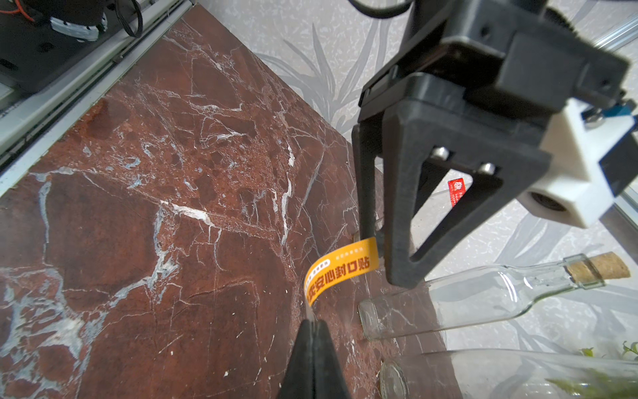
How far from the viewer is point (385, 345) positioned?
1.194 ft

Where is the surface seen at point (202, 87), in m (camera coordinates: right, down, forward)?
(-0.158, -0.153, 0.324)

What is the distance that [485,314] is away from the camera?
9.77 inches

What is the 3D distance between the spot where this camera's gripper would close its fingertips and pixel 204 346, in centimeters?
14.8

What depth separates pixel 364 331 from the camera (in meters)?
0.34

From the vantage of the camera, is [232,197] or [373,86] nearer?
[373,86]

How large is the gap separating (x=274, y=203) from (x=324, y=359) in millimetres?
263

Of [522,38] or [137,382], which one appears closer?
[522,38]

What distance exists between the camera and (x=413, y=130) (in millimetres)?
82

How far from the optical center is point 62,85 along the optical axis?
0.20 metres

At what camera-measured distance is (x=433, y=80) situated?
0.08m

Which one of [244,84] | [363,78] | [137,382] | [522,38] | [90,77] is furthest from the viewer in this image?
[363,78]

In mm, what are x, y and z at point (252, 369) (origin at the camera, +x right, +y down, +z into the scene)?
(-55, 146, 209)

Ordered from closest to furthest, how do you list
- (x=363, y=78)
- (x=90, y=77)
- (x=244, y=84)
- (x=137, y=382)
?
(x=137, y=382), (x=90, y=77), (x=244, y=84), (x=363, y=78)

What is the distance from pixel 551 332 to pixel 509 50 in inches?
24.10

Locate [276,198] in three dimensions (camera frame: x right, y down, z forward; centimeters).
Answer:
(-5.3, -0.3, 33.1)

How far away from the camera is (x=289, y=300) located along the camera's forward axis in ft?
0.89

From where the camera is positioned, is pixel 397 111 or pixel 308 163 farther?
pixel 308 163

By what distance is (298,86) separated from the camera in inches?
23.55

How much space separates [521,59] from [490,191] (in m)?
0.05

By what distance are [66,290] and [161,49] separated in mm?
292

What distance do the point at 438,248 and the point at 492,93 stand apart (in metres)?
0.06

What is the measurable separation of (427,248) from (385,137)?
55mm

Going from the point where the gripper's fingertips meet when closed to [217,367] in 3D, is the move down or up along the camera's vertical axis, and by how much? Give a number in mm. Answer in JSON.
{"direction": "down", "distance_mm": 81}

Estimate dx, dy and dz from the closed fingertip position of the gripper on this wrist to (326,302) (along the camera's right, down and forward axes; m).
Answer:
(0.020, 0.081, 0.217)

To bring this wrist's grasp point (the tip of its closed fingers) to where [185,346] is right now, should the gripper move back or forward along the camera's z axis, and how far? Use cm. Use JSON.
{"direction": "forward", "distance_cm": 8.7}

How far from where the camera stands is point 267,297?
252 mm
